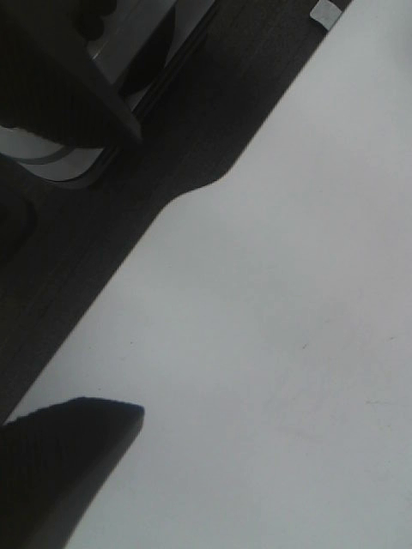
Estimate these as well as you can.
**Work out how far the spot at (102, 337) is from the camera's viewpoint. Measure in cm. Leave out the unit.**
31.3

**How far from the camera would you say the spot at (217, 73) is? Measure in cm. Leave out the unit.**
108.0

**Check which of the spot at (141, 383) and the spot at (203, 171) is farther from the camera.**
spot at (203, 171)

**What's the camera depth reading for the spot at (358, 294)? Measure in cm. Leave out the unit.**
35.4

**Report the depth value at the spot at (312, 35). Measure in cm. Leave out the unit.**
111.2

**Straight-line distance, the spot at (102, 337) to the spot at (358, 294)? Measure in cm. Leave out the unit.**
20.5

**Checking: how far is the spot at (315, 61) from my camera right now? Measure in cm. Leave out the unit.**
34.0

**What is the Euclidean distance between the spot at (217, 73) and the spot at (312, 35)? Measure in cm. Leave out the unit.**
27.0

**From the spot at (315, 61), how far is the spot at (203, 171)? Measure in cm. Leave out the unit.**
75.2

